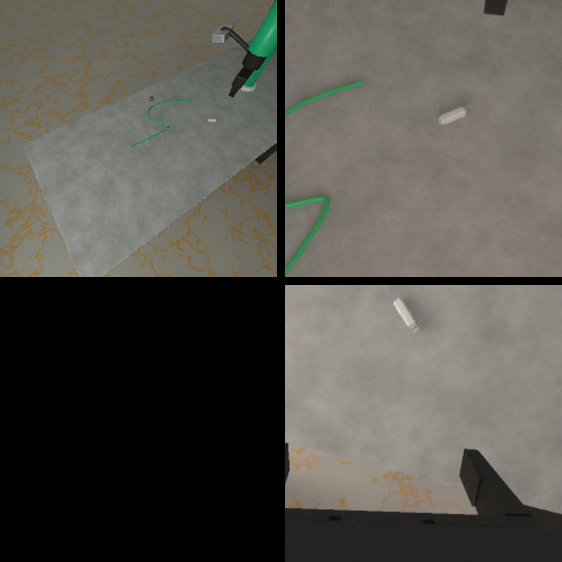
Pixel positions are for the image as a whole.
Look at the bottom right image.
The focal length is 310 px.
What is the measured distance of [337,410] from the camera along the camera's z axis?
16.86 inches

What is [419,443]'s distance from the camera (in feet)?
1.599

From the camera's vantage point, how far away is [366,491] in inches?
66.05

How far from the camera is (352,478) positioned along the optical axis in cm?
161.3
